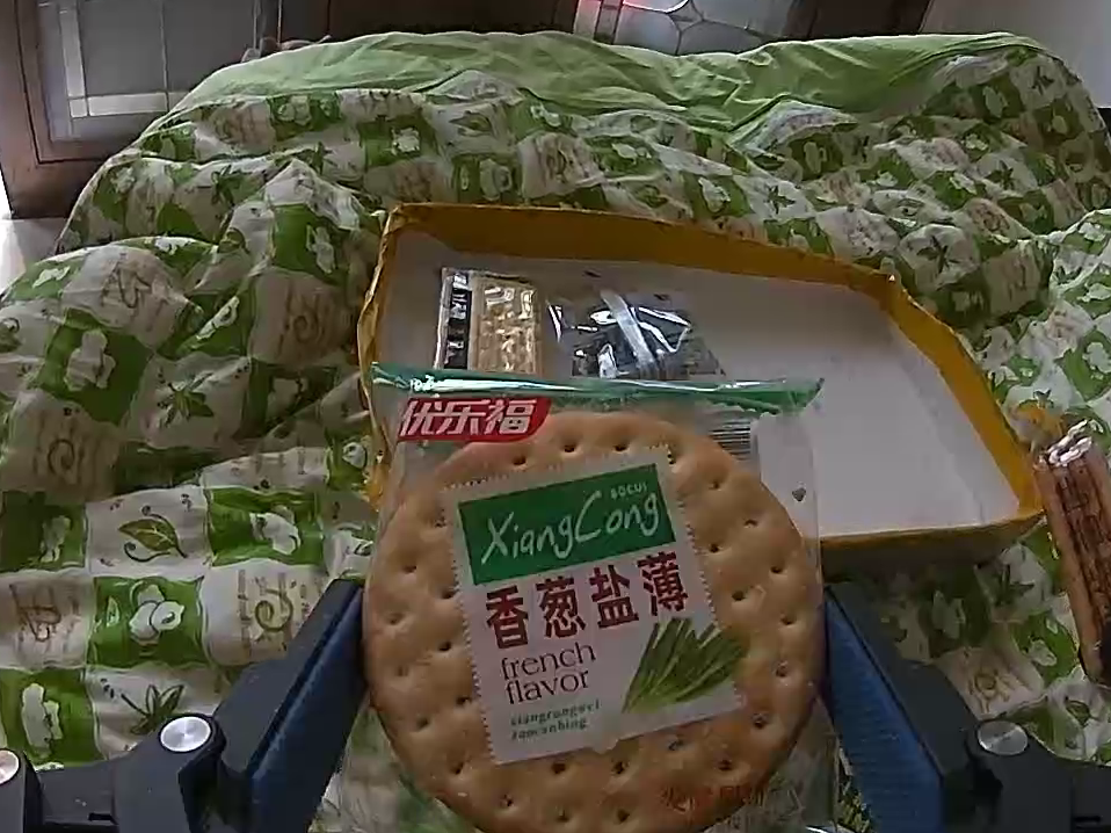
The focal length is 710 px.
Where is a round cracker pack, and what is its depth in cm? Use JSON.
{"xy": [592, 596], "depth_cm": 10.3}
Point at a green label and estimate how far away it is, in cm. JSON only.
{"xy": [566, 523], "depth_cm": 10.8}
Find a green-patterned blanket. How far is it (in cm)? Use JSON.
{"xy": [128, 498], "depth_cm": 22.7}
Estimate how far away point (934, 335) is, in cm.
36.7
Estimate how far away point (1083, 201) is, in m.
0.470
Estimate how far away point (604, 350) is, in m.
0.311
